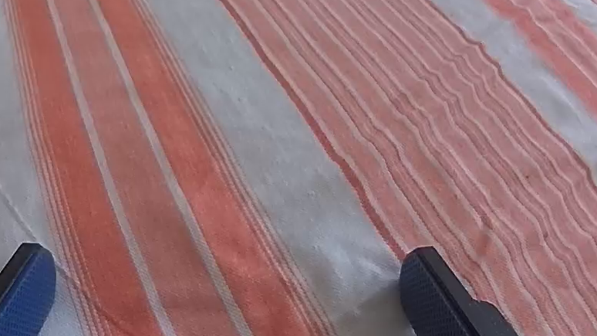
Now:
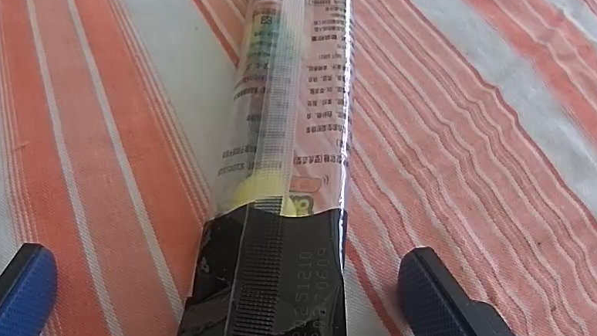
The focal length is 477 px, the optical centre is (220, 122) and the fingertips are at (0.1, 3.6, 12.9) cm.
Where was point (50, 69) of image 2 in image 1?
[66, 34]
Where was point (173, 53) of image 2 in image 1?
[180, 17]
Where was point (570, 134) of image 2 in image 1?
[551, 84]
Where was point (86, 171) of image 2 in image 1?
[105, 119]
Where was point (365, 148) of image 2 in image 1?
[360, 93]
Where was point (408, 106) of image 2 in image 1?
[398, 59]
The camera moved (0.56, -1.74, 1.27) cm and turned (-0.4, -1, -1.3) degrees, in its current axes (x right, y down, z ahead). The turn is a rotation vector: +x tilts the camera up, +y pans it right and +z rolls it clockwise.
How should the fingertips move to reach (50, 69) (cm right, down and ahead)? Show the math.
Same point in image 1: (66, 34)
Lens distortion: small
Without the rotation = (66, 34) rotated by (0.4, 1, 1.3) degrees = (77, 28)
Parallax in y = 28 - 69 = -41 px
Pixels from centre = 28 - 122 = -94 px
Depth = (focal length * move down - pixels from centre * move ahead) / parallax = (477 * (-1.74) - (-94) * 1.27) / (-41) = (-829.98 - (-119.38)) / (-41) = -710.6 / (-41) = 17.3 cm
Right of the camera ~ -6.5 cm
Down from the camera ~ -2.0 cm
Offset = (right, down, depth) - fingertips = (-6.5, -2.0, 17.3) - (0.1, 3.6, 12.9) = (-6.6, -5.6, 4.4) cm
Is that point where the fingertips would close? no
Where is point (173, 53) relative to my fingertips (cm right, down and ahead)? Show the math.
Same point in image 1: (180, 17)
Lens distortion: small
Without the rotation = (180, 17) rotated by (0.4, 1, 1.3) degrees = (191, 13)
Parallax in y = 13 - 53 = -40 px
Pixels from centre = 13 - 122 = -109 px
Depth = (focal length * move down - pixels from centre * move ahead) / parallax = (477 * (-1.74) - (-109) * 1.27) / (-40) = (-829.98 - (-138.43)) / (-40) = -691.55 / (-40) = 17.3 cm
Right of the camera = (x - centre x) * depth / focal length = (173 - 220) * 17.3 / 477 = -1.7 cm
Down from the camera = (y - centre y) * depth / focal length = (53 - 122) * 17.3 / 477 = -2.5 cm
Offset = (right, down, depth) - fingertips = (-1.7, -2.5, 17.3) - (0.1, 3.6, 12.9) = (-1.8, -6.1, 4.4) cm
Is that point where the fingertips would close? no
